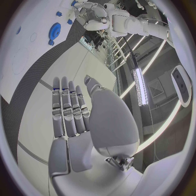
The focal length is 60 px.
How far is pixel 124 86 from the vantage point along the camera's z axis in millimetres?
2721

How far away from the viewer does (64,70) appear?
0.95 m

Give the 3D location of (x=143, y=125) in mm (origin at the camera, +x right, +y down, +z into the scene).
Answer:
(2065, 980, 1790)

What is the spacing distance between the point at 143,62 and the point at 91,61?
117.23 inches

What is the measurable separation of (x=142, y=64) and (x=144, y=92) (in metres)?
2.99

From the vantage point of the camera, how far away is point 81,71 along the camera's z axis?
1.12 meters

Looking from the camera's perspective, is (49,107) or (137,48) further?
(137,48)

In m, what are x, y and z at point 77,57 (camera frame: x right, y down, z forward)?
(-0.408, -0.716, 1.051)

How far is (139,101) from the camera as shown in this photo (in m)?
0.51

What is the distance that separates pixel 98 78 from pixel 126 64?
8.196ft

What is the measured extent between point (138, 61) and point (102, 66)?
3.00 m

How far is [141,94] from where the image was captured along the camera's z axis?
499mm

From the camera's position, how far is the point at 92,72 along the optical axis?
4.029ft

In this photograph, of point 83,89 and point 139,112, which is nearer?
point 83,89

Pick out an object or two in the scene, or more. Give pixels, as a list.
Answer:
- gear [54, 30]

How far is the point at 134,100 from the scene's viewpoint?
2.32 meters

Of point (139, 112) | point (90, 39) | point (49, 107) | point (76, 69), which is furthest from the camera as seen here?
point (139, 112)

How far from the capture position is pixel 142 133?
1729mm
